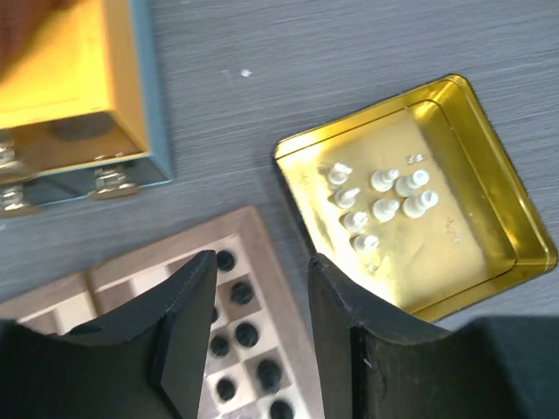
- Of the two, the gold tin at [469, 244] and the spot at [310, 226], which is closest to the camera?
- The spot at [310, 226].
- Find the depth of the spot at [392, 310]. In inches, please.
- 3.4 in.
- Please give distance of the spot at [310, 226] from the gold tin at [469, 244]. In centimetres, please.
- 15.4 cm.
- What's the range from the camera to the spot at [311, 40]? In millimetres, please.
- 366 mm.
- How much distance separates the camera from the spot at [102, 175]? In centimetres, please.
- 28.4 cm.
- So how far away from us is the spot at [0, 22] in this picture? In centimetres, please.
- 18.0 cm.
